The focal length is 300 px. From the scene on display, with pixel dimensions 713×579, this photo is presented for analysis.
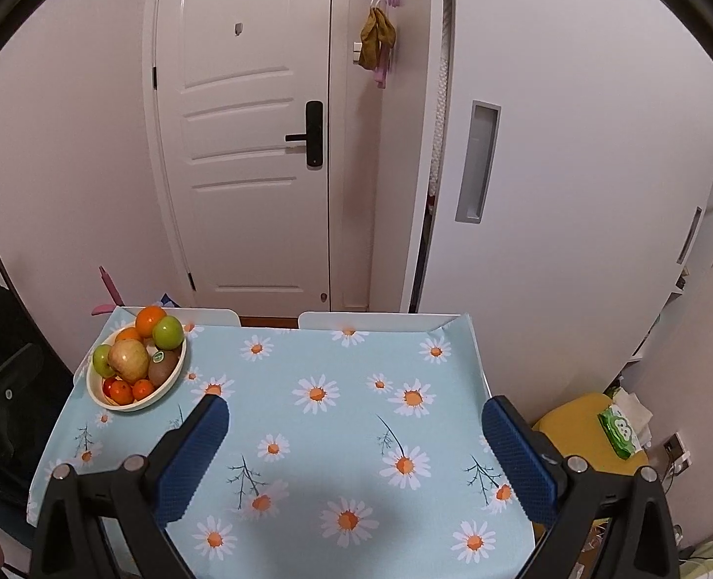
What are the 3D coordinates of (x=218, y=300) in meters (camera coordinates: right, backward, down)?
(-0.758, -1.547, 0.049)

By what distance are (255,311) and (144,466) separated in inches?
63.92

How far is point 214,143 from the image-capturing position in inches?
41.95

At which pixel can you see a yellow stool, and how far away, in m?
(584, 435), 0.610 m

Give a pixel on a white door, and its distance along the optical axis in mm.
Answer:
(249, 149), 1097 mm

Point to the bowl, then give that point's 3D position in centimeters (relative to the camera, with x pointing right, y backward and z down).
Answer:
(105, 400), at (-39.2, -32.5, 16.3)

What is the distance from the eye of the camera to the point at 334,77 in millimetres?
938

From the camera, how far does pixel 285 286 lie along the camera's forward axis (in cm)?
150.0

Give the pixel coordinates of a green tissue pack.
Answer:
(620, 430)

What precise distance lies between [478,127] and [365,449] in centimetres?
46.8

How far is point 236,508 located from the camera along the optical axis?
0.252 metres

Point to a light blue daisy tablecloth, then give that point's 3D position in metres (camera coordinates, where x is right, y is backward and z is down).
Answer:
(352,444), at (-0.005, -0.334, 0.189)

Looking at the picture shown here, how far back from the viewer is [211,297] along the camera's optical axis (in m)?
1.536

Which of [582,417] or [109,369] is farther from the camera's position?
[582,417]

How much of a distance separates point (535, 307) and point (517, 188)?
283 millimetres

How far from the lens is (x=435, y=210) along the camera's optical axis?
45.9 centimetres

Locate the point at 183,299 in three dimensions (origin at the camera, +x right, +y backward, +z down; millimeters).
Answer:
(-952, -1473, 41)

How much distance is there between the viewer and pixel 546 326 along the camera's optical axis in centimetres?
61.3

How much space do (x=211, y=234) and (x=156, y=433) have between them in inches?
46.25

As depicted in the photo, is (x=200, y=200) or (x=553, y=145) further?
(x=200, y=200)

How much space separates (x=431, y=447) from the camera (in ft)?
1.084
